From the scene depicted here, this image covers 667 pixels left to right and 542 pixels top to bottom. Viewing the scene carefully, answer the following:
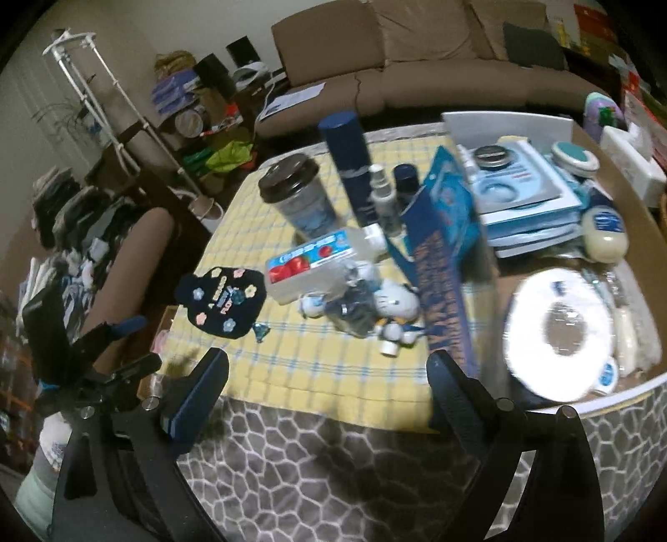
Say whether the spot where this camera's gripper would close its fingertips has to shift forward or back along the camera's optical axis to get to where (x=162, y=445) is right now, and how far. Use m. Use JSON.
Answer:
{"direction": "back", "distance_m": 0.076}

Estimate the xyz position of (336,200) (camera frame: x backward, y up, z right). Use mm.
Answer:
(-432, 134, 16)

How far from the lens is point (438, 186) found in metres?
0.270

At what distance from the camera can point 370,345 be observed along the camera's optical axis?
27.1 centimetres

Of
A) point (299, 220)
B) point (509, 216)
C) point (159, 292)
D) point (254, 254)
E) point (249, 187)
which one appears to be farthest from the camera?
point (159, 292)

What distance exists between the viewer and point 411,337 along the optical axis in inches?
9.39

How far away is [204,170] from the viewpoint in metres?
1.457

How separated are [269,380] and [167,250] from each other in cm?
81.0

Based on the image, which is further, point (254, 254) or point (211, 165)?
point (211, 165)

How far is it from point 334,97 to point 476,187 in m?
0.902

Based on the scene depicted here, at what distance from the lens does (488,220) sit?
22.3cm

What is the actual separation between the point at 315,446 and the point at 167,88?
6.844ft

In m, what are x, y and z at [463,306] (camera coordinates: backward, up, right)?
(-0.205, -0.026, 0.121)

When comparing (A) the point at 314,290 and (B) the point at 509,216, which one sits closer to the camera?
(B) the point at 509,216

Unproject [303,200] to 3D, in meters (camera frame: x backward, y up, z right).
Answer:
(-0.292, 0.091, -0.028)

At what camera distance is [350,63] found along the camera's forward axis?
1.081 m

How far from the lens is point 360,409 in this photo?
234 millimetres

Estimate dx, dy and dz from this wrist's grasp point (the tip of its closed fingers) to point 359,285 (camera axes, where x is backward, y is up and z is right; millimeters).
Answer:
(-127, 28, 31)

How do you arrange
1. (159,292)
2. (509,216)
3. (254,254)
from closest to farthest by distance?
(509,216), (254,254), (159,292)

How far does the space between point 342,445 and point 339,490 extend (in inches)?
2.00

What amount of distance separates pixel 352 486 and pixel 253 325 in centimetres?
23.2

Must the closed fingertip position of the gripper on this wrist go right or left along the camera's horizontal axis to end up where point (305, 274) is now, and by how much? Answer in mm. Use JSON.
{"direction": "left", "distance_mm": 28}

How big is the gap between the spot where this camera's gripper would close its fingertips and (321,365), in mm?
161

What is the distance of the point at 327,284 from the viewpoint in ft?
1.055

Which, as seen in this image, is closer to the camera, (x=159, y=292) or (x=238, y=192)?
(x=238, y=192)

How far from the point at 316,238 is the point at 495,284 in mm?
235

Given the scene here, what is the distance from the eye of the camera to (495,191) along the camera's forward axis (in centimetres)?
23.7
